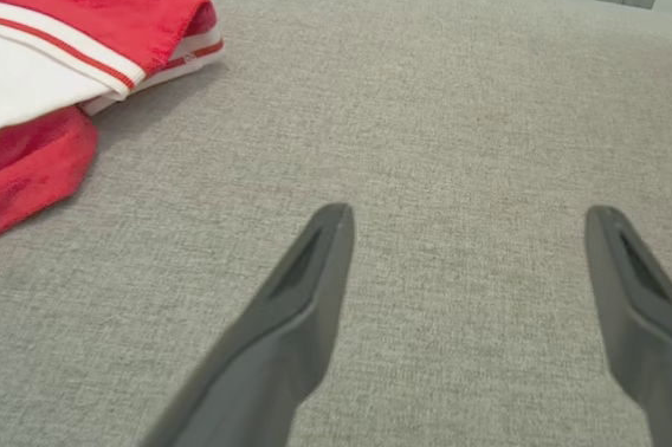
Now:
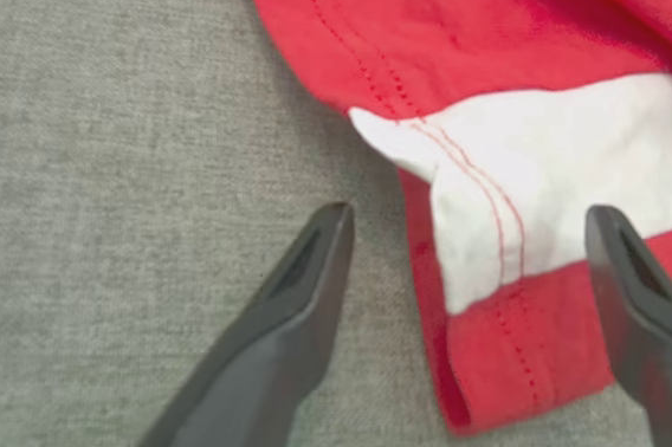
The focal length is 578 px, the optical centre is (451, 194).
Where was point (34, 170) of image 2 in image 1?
[481, 279]
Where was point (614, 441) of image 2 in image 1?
out of view
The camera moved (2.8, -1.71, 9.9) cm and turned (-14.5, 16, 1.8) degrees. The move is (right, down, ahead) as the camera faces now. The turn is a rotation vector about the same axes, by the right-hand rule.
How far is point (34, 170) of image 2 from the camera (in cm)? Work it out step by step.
Match in image 1: (481, 279)
Lens distortion: too large to triangulate
Depth by eye ≈ 10.1 cm
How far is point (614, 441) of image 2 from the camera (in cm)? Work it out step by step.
Match in image 1: out of view, so can't triangulate
Depth by eye ≈ 11.2 cm
